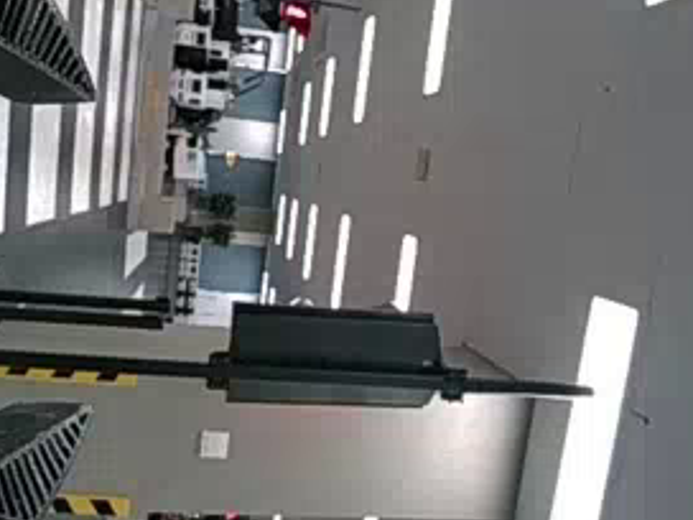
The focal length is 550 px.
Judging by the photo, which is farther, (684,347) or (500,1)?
(500,1)

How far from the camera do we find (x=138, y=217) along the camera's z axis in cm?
629.9

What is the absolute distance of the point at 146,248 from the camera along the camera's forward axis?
7.61m

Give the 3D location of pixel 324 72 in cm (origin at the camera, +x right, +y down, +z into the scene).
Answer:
(-34.4, -284.9, 833.3)

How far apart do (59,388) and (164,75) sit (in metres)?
5.05

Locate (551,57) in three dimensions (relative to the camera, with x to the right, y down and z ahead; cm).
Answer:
(101.4, -101.4, 283.7)

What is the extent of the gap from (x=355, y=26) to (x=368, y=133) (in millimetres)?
1803

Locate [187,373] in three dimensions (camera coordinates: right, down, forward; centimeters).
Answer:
(-47.9, 34.0, 161.9)

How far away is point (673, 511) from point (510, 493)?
93.1 centimetres

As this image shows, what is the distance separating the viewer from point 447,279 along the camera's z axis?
12.495ft

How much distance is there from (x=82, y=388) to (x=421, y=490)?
1.61 metres

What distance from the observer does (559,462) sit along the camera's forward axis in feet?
8.24

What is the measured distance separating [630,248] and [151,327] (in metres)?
1.97

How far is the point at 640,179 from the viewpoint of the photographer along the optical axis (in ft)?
7.26

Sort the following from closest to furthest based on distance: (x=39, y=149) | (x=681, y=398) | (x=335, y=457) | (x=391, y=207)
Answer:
(x=681, y=398)
(x=335, y=457)
(x=39, y=149)
(x=391, y=207)

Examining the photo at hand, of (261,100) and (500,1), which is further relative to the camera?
(261,100)

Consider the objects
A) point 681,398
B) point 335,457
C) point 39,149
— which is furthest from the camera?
point 39,149

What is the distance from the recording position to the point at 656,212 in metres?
2.13

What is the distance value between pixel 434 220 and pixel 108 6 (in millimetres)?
3092

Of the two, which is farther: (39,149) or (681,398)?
(39,149)

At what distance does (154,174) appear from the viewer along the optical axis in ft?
20.94

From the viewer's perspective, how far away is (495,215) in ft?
10.67

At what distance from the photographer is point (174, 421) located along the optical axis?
2.35 m
